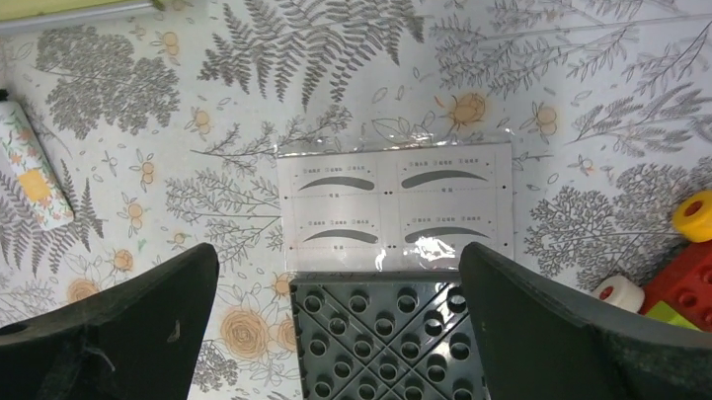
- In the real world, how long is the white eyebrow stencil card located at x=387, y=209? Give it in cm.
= 15.1
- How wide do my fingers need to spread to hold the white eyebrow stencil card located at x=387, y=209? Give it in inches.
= 3.1
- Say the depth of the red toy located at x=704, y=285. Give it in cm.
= 21.6
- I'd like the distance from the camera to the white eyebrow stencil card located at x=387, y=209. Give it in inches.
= 11.1
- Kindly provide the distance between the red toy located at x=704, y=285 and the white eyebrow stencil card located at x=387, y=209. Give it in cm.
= 17.3
